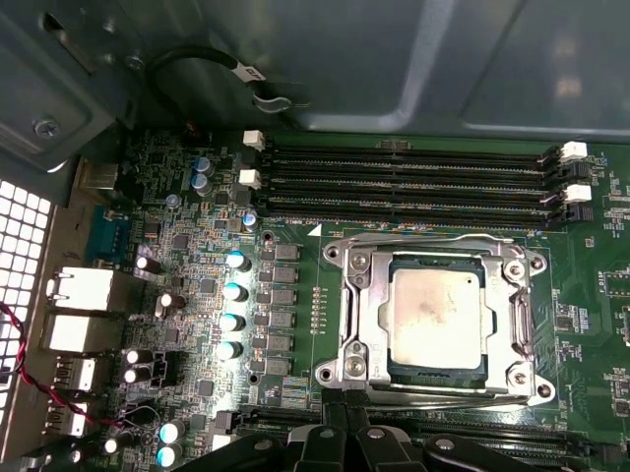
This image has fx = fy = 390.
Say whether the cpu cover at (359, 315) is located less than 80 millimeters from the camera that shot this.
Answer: No.
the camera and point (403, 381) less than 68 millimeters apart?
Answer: No.
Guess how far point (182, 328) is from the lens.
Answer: 182 millimeters.
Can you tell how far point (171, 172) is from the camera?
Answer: 201 millimeters.
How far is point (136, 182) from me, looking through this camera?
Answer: 200 millimeters.
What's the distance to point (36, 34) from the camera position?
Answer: 115 millimeters.
